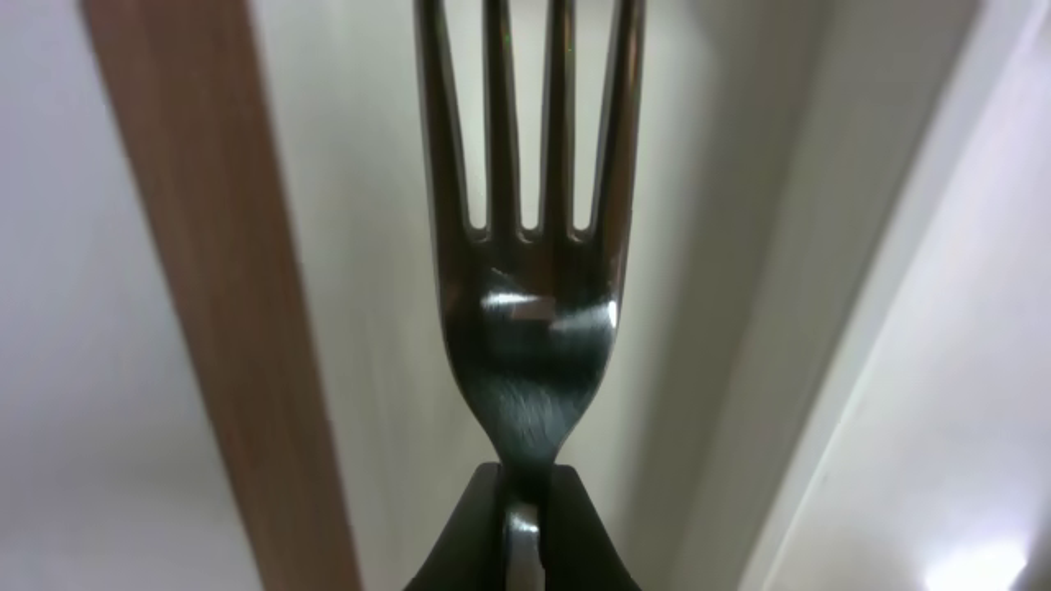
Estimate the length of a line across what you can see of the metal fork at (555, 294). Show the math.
Actual span ≈ 2.8 cm
Edges: (439, 294), (621, 294)
Span in the image = 621 - 439 = 182 px
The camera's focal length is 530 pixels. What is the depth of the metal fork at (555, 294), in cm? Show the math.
Depth = focal length * actual span / span in the image = 530 * 2.8 / 182 = 8.2 cm
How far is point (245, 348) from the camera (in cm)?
25.5
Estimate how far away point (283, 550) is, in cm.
34.8
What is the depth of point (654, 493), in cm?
18.2
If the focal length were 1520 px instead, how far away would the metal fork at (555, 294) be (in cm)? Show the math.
Depth = focal length * actual span / span in the image = 1520 * 2.8 / 182 = 23.4 cm
